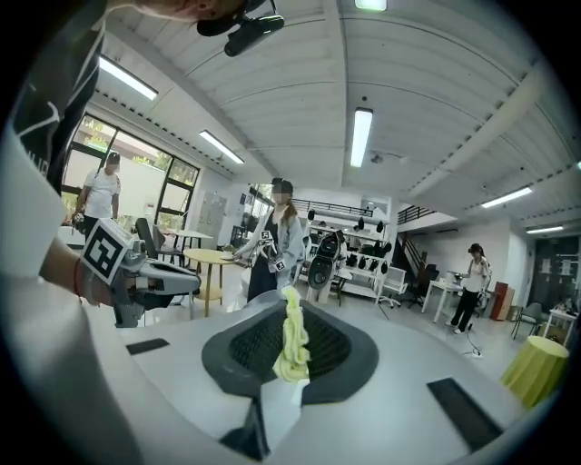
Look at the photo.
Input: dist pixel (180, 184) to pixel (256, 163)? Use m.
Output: 2.34 m
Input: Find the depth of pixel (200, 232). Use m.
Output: 3.56 m
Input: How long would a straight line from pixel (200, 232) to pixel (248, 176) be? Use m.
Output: 2.40 m
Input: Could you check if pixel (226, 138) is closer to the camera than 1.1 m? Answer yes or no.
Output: No
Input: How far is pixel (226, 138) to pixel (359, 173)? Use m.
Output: 3.13 m
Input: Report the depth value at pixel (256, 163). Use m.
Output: 3.45 m
